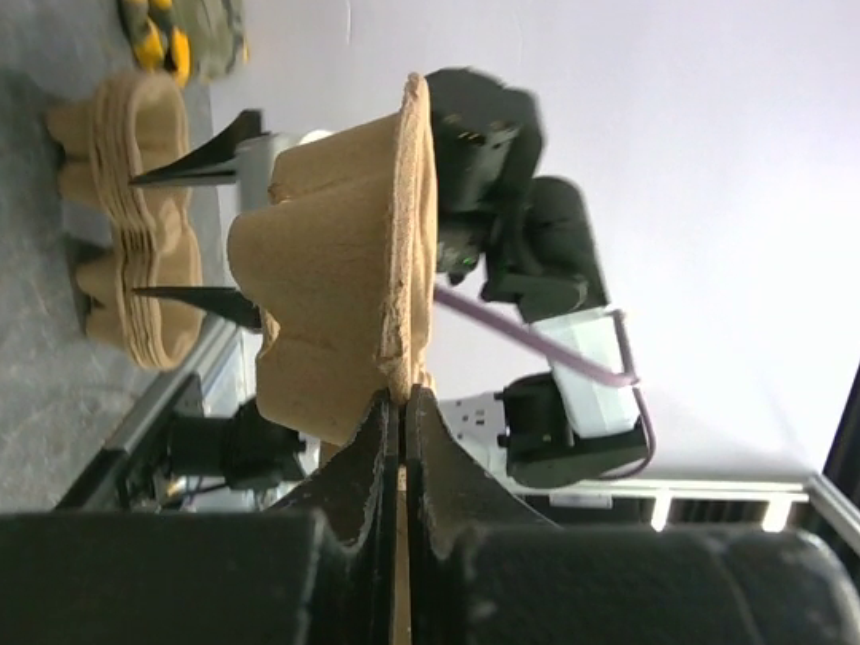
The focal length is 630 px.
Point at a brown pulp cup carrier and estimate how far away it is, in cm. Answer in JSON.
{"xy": [123, 132], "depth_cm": 39.2}
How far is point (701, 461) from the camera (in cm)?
100.8
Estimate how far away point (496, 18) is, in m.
0.758
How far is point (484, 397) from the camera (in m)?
0.596
